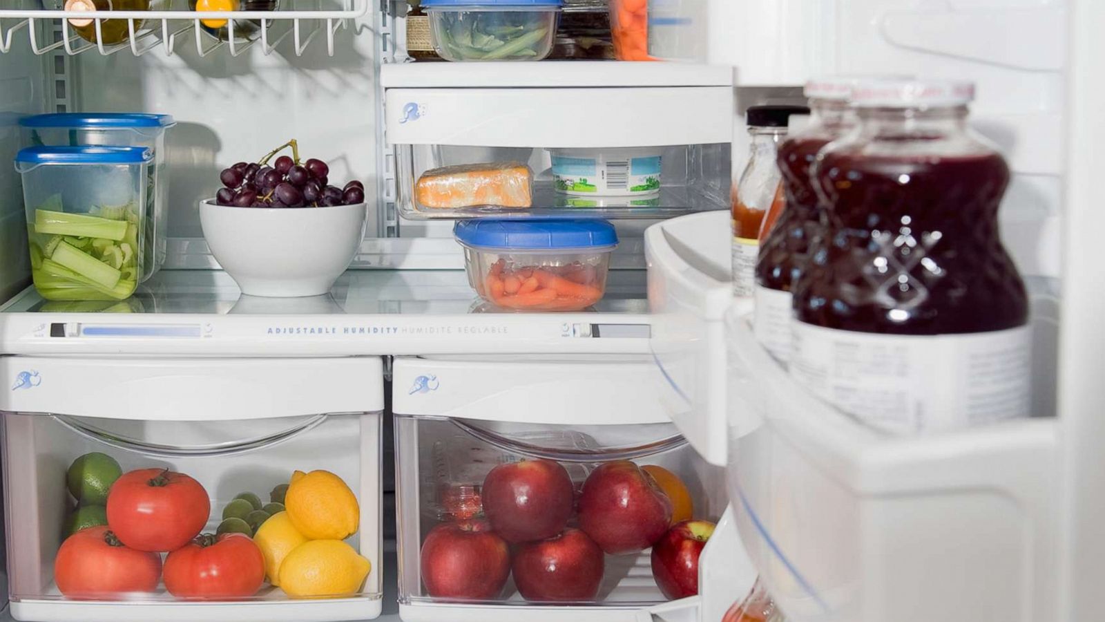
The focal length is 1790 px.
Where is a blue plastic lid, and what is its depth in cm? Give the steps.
Location: (536, 233)
Opposite edges: (453, 233), (617, 235)
Size in pixels = sqrt((617 - 453)^2 + (235 - 233)^2) = 164 px
True size: about 14.0 cm
Depth = focal length * true size / size in pixels = 1790 * 14.0 / 164 = 152.8 cm
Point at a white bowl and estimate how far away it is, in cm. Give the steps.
Location: (284, 244)
Opposite edges: (207, 240), (359, 244)
Size in pixels = sqrt((359 - 207)^2 + (244 - 240)^2) = 152 px
True size: about 13.7 cm
Depth = focal length * true size / size in pixels = 1790 * 13.7 / 152 = 161.3 cm
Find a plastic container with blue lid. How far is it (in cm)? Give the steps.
Location: (537, 261)
Opposite edges: (464, 258), (609, 266)
Size in pixels = sqrt((609 - 464)^2 + (266 - 258)^2) = 145 px
True size: about 12.6 cm
Depth = focal length * true size / size in pixels = 1790 * 12.6 / 145 = 155.5 cm
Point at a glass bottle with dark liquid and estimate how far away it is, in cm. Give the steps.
Location: (913, 271)
Opposite edges: (906, 82), (920, 430)
Size in pixels = sqrt((920 - 906)^2 + (430 - 82)^2) = 348 px
True size: about 16.1 cm
Depth = focal length * true size / size in pixels = 1790 * 16.1 / 348 = 82.8 cm
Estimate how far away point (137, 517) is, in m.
1.51
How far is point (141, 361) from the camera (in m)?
1.49
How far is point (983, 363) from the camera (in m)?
0.82
